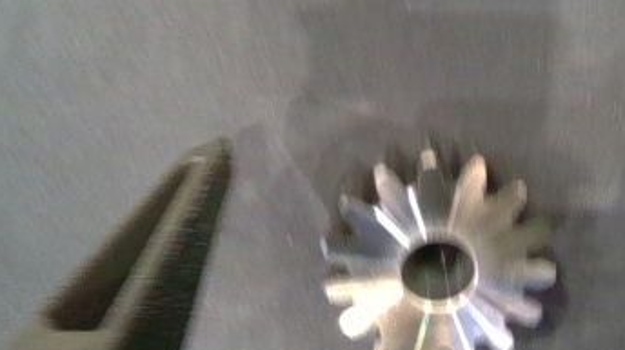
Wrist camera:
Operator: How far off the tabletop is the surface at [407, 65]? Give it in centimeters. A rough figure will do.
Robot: It's 0 cm up.
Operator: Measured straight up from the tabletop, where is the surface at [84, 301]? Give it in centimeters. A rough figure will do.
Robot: It's 7 cm up.
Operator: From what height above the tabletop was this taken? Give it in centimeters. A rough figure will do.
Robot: The camera is at 15 cm.
